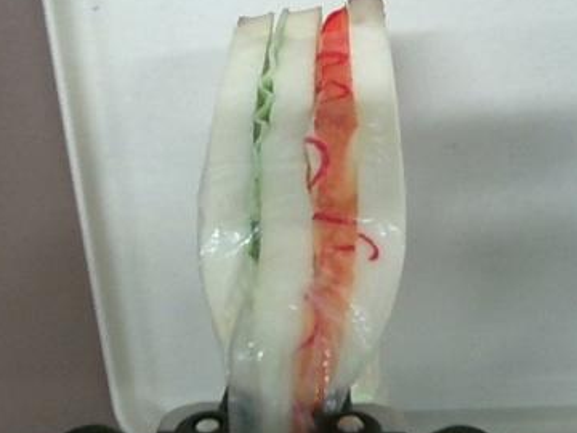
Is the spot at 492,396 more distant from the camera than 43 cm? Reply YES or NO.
NO

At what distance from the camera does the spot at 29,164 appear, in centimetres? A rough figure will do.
In this image, the depth of the spot at 29,164 is roughly 29 cm.

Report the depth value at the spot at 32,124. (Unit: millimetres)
The spot at 32,124 has a depth from the camera of 283 mm.

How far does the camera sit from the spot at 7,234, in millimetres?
In this image, the depth of the spot at 7,234 is roughly 301 mm.

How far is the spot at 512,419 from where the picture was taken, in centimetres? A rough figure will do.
Looking through the camera, the spot at 512,419 is about 30 cm away.

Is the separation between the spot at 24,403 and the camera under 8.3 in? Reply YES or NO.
NO

